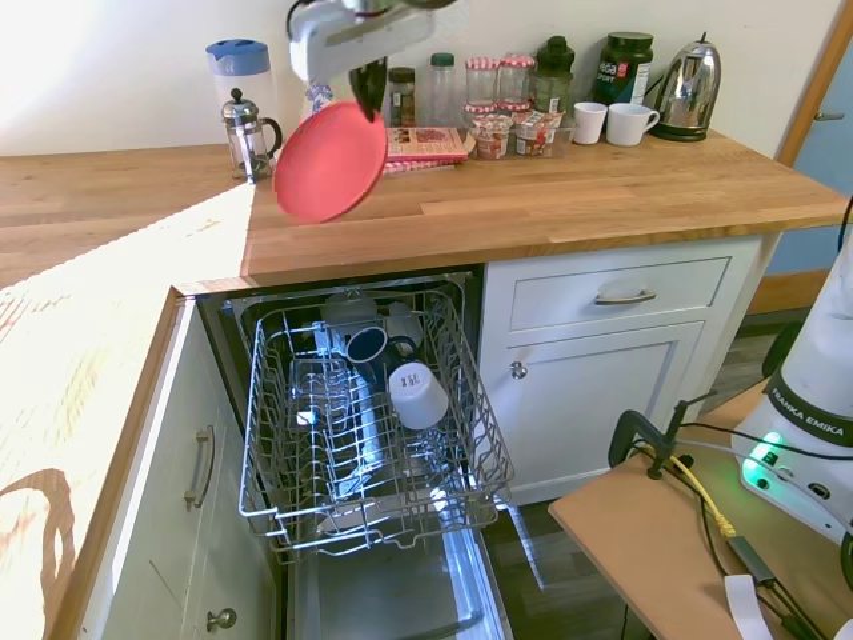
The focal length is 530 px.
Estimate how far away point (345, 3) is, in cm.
59.2
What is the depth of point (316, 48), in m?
0.614
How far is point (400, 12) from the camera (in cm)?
65.6
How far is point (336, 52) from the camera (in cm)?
63.5
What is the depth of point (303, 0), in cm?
58.1
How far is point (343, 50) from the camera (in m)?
0.638
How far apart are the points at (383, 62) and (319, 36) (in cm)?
11.5
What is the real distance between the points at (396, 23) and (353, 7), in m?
0.082
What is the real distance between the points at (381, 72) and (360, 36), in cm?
7.3
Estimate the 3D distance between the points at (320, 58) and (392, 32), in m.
0.105
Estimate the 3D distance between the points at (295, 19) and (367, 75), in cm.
12.9
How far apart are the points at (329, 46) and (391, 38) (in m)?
0.089
